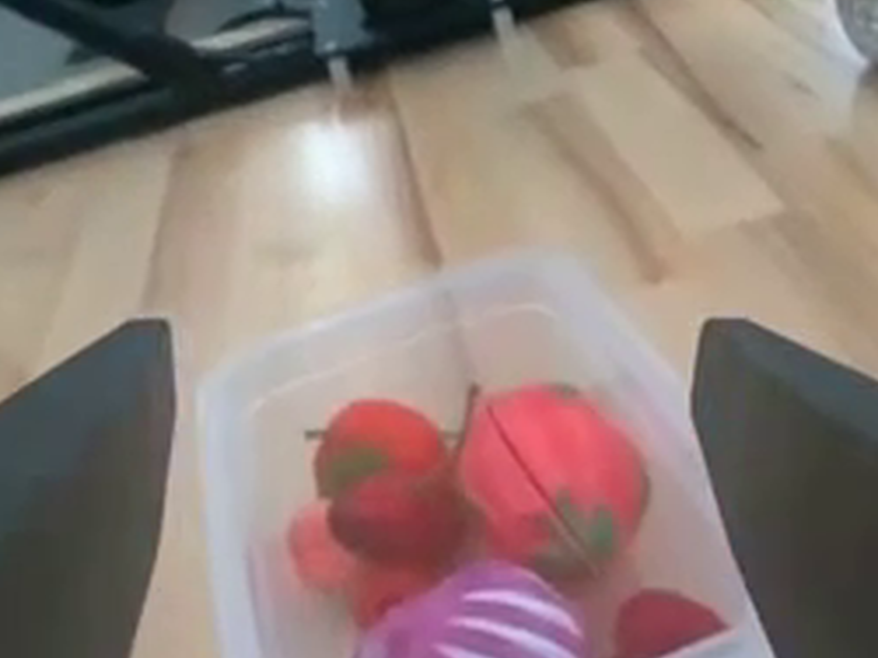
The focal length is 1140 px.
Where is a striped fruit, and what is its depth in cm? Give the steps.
Pixel: (550, 474)
Edge pixels: (465, 445), (641, 515)
Span in the image = sqrt((641 - 465)**2 + (515 - 445)**2) = 189 px
True span ~ 4.7 cm
Distance from the camera = focal length * true span / span in the image = 1140 * 4.7 / 189 = 28.3 cm
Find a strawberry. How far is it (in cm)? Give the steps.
Pixel: (379, 435)
Edge pixels: (316, 455), (435, 426)
Span in the image = sqrt((435 - 316)**2 + (455 - 426)**2) = 122 px
True span ~ 3.6 cm
Distance from the camera = focal length * true span / span in the image = 1140 * 3.6 / 122 = 33.6 cm
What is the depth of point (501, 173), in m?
0.54
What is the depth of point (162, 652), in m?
0.33
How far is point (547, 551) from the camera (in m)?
0.27
